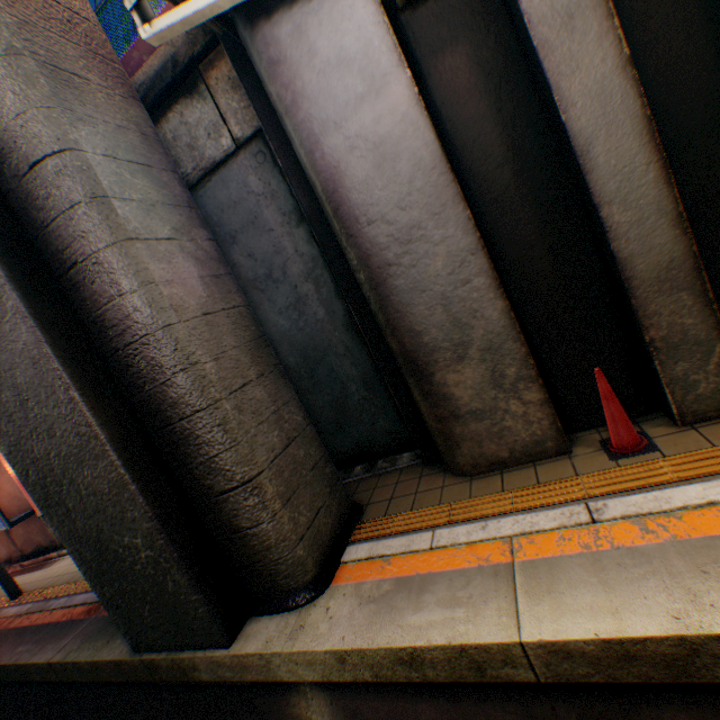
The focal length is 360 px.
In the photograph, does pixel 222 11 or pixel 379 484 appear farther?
pixel 379 484

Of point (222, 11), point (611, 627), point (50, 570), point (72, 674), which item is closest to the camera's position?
point (611, 627)

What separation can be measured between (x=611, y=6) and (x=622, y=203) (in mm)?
1399

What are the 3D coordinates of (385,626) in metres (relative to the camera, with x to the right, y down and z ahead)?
(0.20, 2.08, 2.81)

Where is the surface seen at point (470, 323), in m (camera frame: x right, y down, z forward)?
(1.12, -0.37, 3.65)

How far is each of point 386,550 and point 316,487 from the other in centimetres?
100

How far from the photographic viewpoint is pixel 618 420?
3322 mm

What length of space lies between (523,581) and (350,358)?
129 inches

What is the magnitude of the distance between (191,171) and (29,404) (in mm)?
3587

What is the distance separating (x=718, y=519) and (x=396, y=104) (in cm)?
407

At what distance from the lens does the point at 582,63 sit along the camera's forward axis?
2818 mm

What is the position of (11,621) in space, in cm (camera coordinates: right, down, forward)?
(-638, 479, 659)

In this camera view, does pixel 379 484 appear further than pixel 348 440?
No

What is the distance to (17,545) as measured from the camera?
10070 mm

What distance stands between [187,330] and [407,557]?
2.96m

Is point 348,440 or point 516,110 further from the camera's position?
point 348,440

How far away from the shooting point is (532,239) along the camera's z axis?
3586 millimetres

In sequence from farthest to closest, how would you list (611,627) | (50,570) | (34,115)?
(50,570)
(34,115)
(611,627)

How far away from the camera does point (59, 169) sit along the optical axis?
2953 mm

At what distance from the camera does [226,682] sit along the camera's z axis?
11.7 ft

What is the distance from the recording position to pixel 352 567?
11.9 ft

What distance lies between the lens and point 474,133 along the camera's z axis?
3.49 metres

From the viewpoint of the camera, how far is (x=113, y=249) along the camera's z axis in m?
3.05
